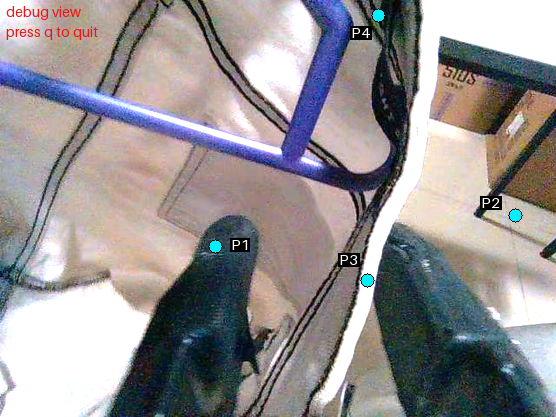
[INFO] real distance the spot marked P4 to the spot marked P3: 66 mm.
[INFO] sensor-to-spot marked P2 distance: 1043 mm.
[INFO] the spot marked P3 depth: 71 mm.
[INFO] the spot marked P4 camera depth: 88 mm.
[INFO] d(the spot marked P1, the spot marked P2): 1195 mm.
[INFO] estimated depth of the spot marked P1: 82 mm.
